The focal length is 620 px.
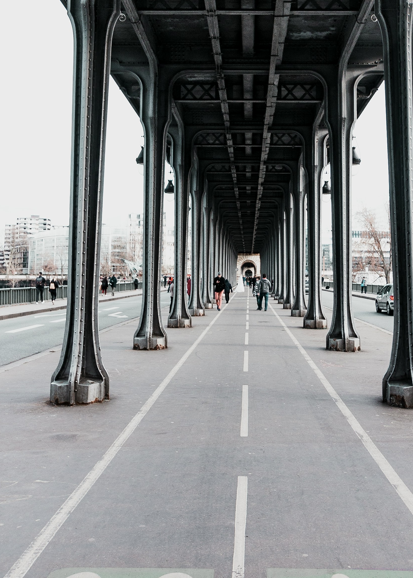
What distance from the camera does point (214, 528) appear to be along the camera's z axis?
525cm

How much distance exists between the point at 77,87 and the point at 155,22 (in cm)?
798

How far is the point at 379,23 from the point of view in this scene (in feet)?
35.8

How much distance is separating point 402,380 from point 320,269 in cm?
1678

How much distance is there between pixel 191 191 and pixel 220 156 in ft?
10.5

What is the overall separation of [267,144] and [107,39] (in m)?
17.2

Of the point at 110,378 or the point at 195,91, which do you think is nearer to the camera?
the point at 110,378

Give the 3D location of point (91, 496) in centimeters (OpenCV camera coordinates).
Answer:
(-106, 192, 606)

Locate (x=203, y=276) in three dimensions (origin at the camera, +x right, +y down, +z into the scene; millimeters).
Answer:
(-146, -861, 39470)

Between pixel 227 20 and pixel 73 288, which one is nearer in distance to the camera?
pixel 73 288

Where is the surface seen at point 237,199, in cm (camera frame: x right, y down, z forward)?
(260, -733, 5020)

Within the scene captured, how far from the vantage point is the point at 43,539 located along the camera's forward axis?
5.12 meters

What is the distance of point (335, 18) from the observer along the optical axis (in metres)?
16.6

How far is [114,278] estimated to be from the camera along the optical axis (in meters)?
65.6

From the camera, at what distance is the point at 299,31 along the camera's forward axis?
17.8 metres

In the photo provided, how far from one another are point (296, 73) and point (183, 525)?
16568 mm

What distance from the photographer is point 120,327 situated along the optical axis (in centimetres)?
2629

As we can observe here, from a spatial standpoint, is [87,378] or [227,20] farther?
[227,20]

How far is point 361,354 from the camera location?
56.7 ft

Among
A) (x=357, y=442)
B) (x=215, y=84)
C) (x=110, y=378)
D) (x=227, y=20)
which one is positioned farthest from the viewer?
(x=215, y=84)

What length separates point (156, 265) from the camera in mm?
18494

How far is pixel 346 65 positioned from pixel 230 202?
36711 mm

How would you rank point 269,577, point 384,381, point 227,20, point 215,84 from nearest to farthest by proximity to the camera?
point 269,577
point 384,381
point 227,20
point 215,84
